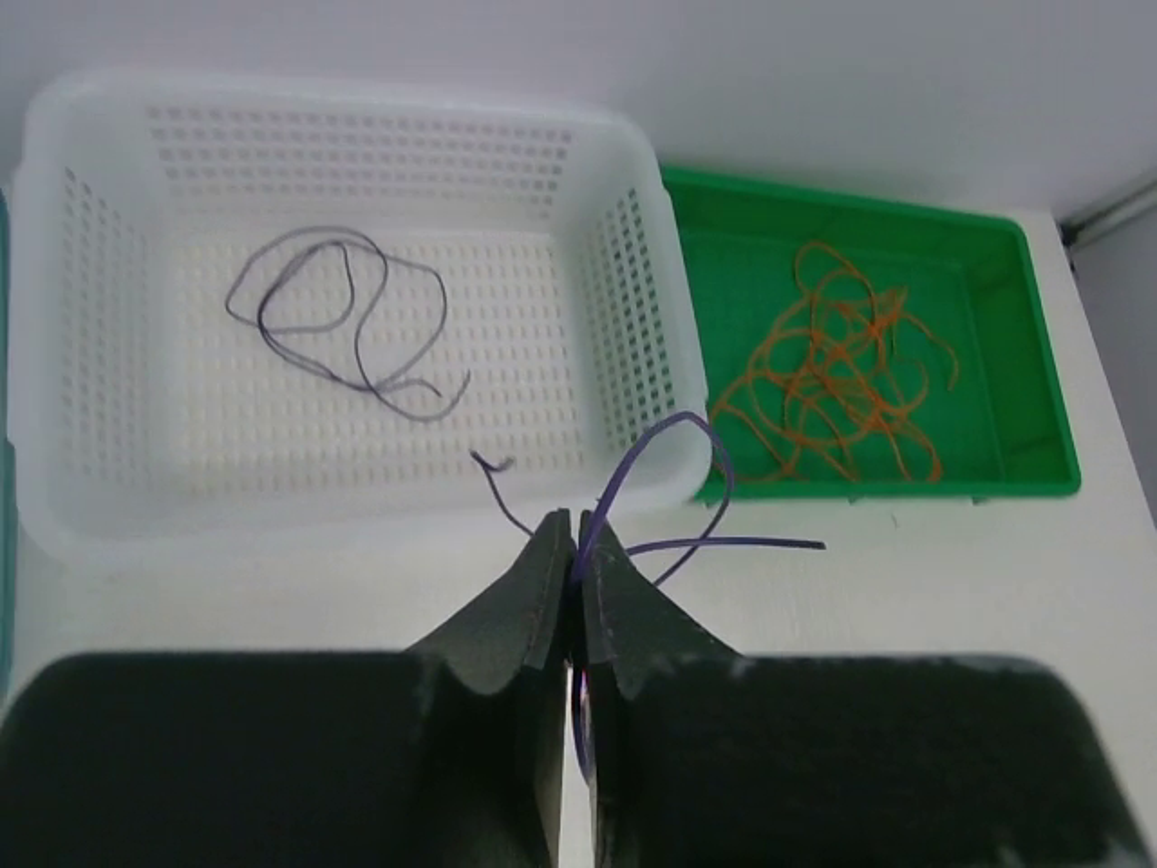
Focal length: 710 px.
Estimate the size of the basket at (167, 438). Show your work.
Actual size ≈ 35.2 cm
Opposite edges: (13, 324), (682, 269)
Size in pixels = sqrt((682 - 13)^2 + (324 - 269)^2) = 671 px
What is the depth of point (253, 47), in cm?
37.6
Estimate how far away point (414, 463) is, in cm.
46.6
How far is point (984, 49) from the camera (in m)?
0.468
